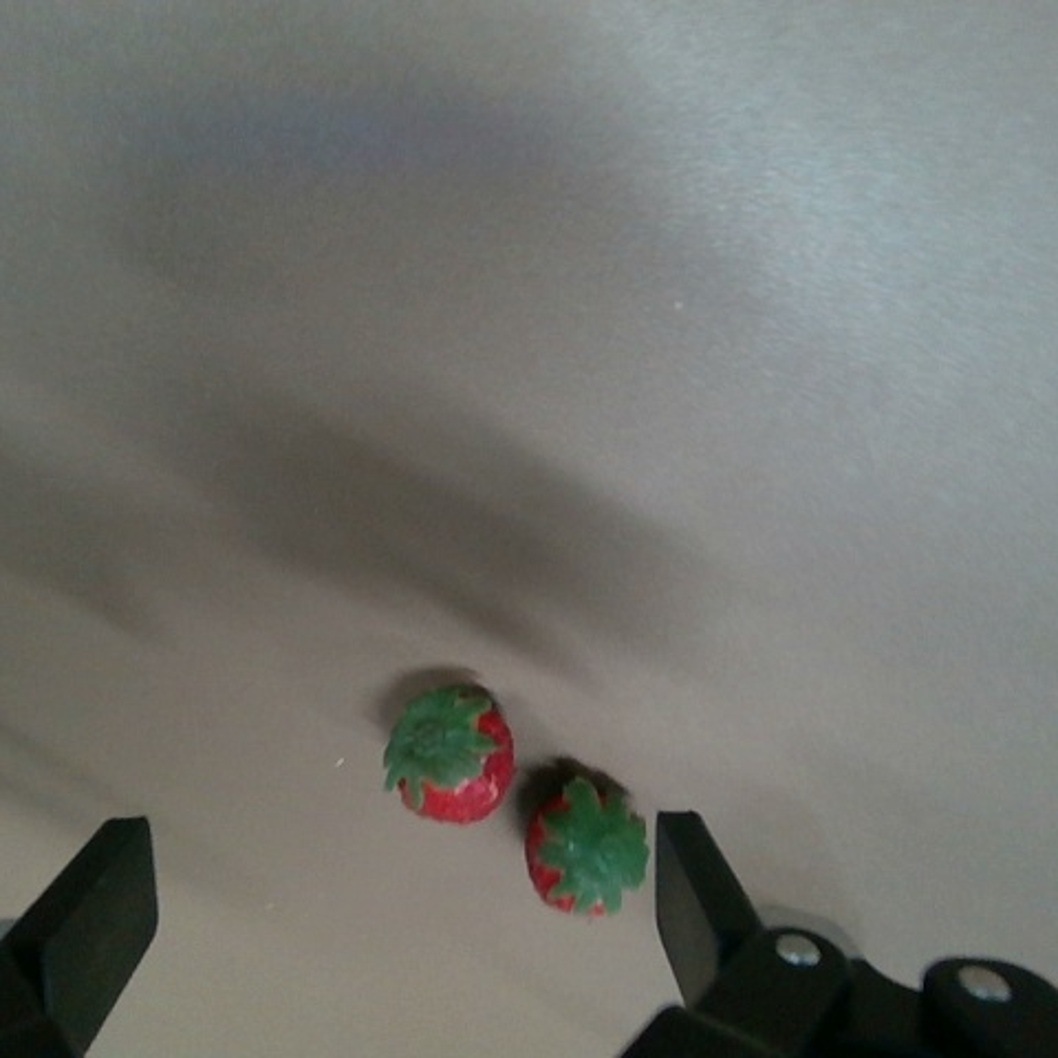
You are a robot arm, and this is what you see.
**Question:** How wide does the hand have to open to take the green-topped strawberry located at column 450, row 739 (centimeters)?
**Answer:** Approx. 3.1 cm.

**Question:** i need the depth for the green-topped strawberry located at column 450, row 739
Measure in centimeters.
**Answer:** Approx. 20.4 cm.

